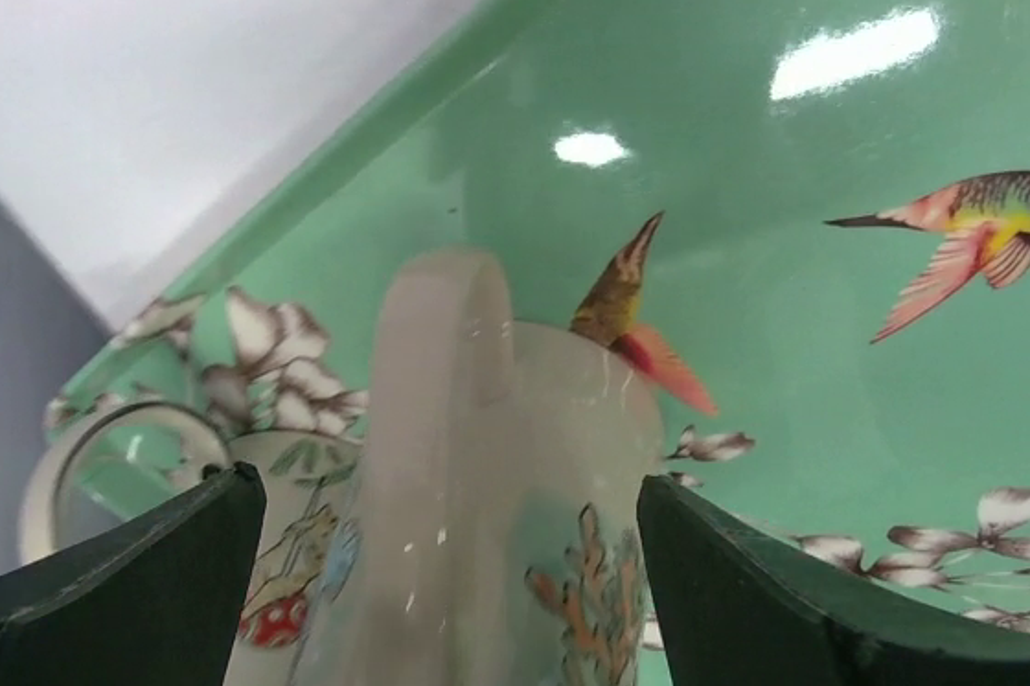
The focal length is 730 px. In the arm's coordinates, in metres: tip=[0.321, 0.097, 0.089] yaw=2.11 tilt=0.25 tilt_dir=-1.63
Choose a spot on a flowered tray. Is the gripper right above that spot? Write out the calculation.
Flowered tray: at (762, 102)
Going straight down, the gripper lands at: (446, 488)
Error right in the image ~ 0.052 m
Error up in the image ~ 0.058 m
Image right, in the arm's axes = (cos(yaw), sin(yaw)) = (cos(2.11), sin(2.11)) = (-0.513, 0.858)
Image up, in the arm's axes = (-sin(yaw), cos(yaw)) = (-0.858, -0.513)
Move = error right * image right + error up * image up = 0.052 * (-0.513, 0.858) + 0.058 * (-0.858, -0.513) = (-0.076, 0.015) m
Target = tip + move = (0.321, 0.097) + (-0.076, 0.015) = (0.245, 0.112) m
Length of the move = sqrt((-0.076)**2 + 0.015**2) = 0.077 m
Lined up (within 0.02 m)? 0.077 >= 0.02, so no
